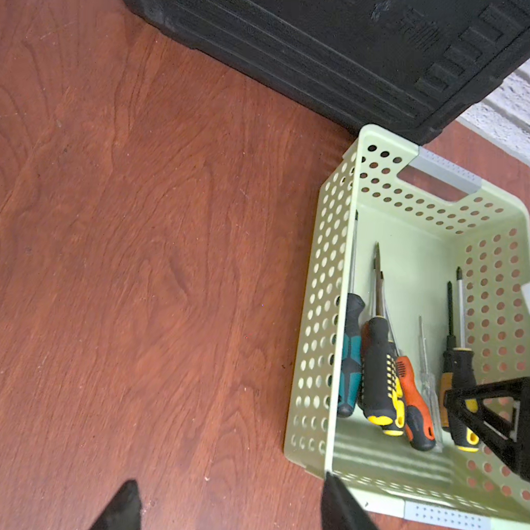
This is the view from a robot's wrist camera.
the screwdriver seen at 349,384 left-right offset: 99 mm right
depth reading for the screwdriver seen at 349,384: 303 mm
